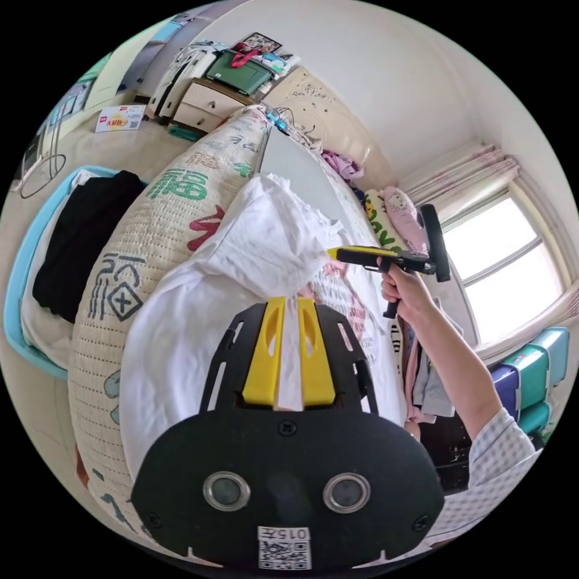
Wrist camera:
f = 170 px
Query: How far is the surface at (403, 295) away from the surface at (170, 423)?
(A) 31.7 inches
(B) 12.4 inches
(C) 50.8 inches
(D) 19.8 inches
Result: (B)
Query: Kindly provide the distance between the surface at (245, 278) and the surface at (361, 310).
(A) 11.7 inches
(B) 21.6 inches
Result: (A)
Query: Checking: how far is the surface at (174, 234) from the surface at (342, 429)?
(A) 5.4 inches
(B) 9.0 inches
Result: (B)
